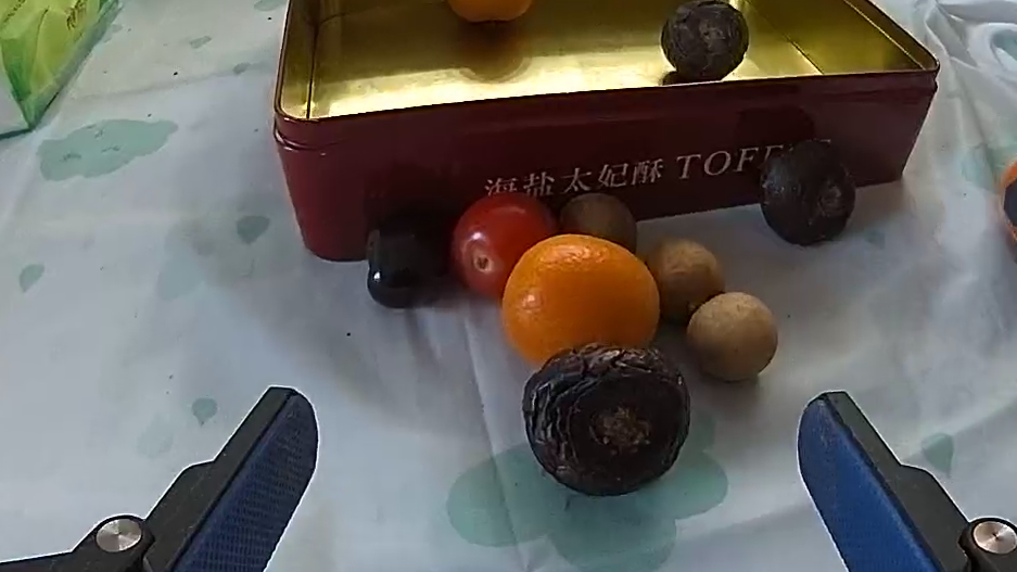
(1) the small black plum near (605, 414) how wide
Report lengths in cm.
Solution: 3.6 centimetres, roughly.
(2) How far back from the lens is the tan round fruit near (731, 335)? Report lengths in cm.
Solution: It's about 16.3 centimetres away.
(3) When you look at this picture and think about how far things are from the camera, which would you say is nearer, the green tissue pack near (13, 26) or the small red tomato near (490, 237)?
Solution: That would be the small red tomato.
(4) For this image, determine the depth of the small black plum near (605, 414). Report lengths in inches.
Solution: About 5.5 inches from the camera.
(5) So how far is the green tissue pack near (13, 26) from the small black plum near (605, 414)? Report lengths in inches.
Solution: Somewhere around 12.4 inches.
